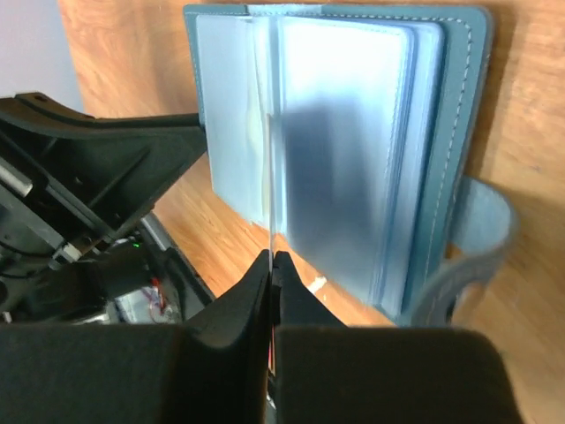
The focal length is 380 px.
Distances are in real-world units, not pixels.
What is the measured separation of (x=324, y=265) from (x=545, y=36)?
109 mm

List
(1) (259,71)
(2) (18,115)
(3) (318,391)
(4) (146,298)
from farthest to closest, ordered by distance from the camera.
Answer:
(4) (146,298)
(2) (18,115)
(1) (259,71)
(3) (318,391)

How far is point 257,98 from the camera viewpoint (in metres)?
0.16

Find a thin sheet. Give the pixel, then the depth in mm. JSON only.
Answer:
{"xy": [271, 203], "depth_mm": 178}

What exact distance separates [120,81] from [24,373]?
0.40m

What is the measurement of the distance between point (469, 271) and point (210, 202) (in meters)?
0.21

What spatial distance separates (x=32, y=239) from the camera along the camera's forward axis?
0.23m

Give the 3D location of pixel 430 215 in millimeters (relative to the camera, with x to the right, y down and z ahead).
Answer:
(43, 1, 108)

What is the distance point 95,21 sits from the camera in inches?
15.19

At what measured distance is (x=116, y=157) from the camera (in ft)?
0.73

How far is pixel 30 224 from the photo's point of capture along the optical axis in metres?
0.21

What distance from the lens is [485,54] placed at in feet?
0.28

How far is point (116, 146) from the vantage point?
21.9 cm

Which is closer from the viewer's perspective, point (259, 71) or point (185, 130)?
point (259, 71)

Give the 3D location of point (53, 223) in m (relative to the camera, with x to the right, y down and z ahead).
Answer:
(-0.128, 0.006, 0.215)

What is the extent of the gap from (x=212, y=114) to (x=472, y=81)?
0.14 meters

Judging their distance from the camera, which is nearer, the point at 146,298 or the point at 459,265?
the point at 459,265

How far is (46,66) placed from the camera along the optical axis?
0.57 metres
